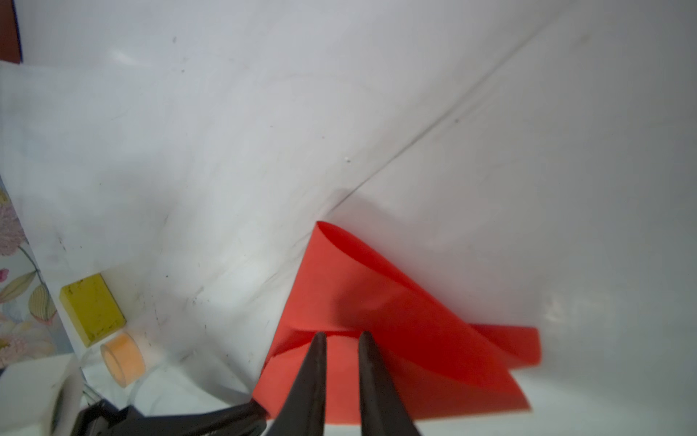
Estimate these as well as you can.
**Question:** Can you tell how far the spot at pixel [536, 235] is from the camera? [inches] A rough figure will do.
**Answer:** 3 in

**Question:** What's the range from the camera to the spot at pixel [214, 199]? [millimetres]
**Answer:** 137 mm

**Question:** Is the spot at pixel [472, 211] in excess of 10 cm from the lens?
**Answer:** no

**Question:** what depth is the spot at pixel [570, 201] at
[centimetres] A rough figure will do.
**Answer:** 7 cm

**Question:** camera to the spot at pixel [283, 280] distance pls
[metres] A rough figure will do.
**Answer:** 0.13 m

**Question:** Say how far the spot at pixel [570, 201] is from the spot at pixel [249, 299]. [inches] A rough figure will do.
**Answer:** 6 in

